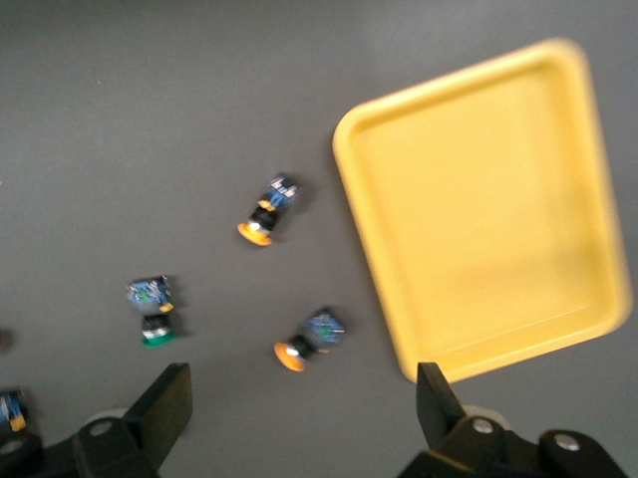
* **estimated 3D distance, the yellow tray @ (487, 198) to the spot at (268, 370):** 13.3 inches
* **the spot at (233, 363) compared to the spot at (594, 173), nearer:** the spot at (594, 173)
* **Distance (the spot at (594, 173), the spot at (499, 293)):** 6.5 inches
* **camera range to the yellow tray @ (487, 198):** 17.4 inches
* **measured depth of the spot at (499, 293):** 18.3 inches
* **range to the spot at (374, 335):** 18.7 inches
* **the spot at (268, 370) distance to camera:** 19.1 inches
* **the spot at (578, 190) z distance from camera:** 17.0 inches
